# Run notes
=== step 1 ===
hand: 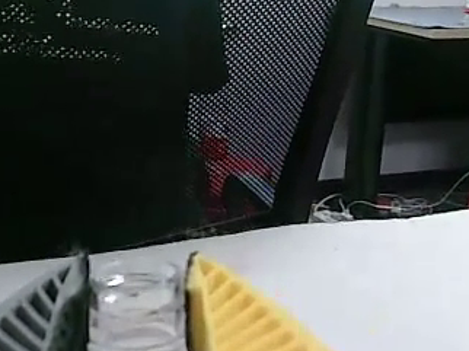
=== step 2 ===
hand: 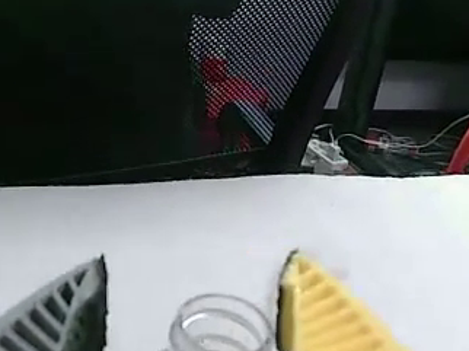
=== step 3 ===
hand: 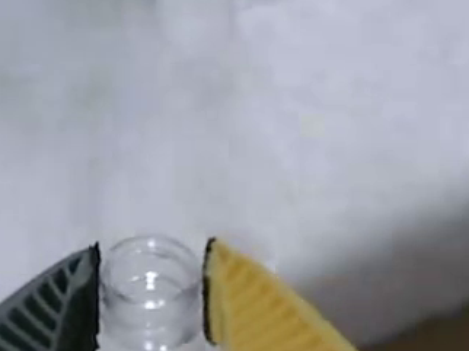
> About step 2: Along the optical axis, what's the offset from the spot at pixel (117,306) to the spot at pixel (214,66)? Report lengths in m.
0.217
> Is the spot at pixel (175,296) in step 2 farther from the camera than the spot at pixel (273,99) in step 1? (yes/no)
No
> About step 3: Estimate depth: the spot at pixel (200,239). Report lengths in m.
0.196
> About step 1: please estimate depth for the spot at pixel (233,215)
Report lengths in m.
0.584
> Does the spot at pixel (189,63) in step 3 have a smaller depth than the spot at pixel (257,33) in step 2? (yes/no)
Yes
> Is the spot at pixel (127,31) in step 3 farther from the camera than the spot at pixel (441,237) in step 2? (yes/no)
No
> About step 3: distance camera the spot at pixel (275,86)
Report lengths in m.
0.170
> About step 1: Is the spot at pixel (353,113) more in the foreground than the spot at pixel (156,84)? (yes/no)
No
